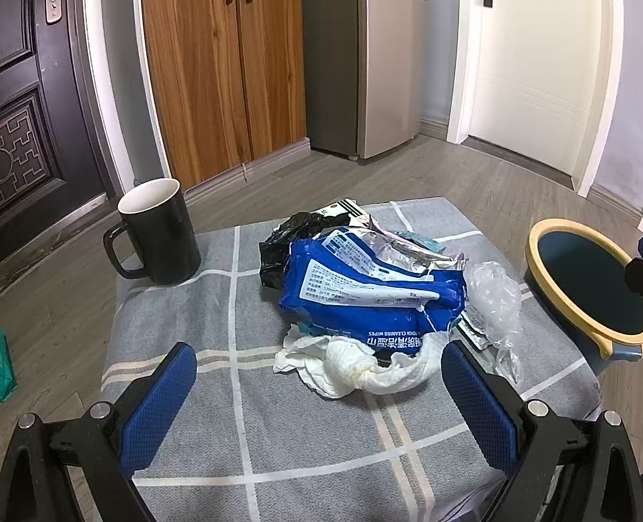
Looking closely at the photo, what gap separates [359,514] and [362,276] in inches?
7.74

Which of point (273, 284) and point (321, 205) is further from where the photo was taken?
point (321, 205)

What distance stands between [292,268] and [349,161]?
3.321 ft

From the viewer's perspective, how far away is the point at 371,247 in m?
0.266

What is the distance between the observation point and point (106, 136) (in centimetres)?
82.2

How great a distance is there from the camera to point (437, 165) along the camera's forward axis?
3.859ft

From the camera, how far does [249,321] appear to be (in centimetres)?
31.4

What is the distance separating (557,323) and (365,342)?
249 millimetres

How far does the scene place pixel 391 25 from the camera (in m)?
0.882

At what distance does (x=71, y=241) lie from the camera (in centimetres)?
84.4

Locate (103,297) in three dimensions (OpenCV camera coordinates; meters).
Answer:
(-0.568, 0.094, 0.645)

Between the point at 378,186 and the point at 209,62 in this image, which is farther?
the point at 378,186

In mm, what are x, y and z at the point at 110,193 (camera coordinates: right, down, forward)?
(-875, -283, 1025)

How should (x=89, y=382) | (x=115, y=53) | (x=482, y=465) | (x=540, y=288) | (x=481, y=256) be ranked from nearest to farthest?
1. (x=482, y=465)
2. (x=540, y=288)
3. (x=481, y=256)
4. (x=89, y=382)
5. (x=115, y=53)

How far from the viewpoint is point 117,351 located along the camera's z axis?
27.5 centimetres

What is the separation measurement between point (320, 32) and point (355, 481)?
123.7cm

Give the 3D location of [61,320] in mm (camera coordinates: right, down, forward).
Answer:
(-690, 156, 579)

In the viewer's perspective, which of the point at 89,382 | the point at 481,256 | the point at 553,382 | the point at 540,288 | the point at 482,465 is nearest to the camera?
the point at 482,465

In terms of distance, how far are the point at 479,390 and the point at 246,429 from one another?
8.11 inches

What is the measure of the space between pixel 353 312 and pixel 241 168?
0.874 metres

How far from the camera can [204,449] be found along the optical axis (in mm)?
204

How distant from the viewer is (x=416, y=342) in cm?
24.9
